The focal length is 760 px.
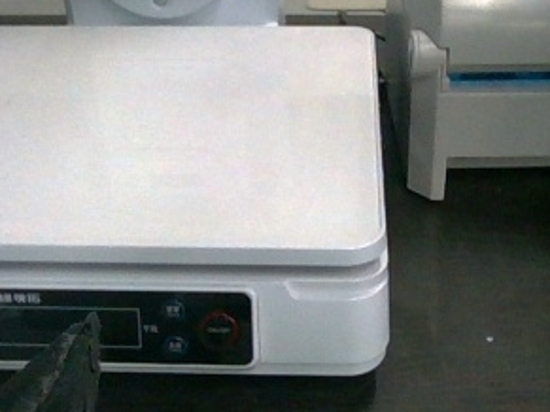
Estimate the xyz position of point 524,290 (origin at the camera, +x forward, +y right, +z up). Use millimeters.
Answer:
(447, 149, -50)

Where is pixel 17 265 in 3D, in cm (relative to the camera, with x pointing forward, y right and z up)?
(35.7, -11.6, -2.7)

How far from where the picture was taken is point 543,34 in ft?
1.495

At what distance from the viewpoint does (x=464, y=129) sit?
49.5 centimetres

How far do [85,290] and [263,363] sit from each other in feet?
0.290

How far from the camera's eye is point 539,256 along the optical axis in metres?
0.473

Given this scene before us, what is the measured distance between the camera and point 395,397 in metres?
0.381

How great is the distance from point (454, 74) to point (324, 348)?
21.5cm

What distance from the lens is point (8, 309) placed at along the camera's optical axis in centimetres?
35.9

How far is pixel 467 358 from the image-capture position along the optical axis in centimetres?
40.2

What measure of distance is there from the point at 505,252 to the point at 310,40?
0.674 feet

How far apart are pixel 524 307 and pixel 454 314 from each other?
1.64 inches

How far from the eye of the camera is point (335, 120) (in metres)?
0.447

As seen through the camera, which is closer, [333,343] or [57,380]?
[57,380]

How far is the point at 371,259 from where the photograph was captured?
0.347m

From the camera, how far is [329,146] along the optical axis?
0.420 meters

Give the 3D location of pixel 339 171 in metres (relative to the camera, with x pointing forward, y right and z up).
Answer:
(0.397, 0.034, 0.018)

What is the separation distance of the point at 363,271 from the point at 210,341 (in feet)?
0.253

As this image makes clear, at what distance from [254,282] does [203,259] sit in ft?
0.082
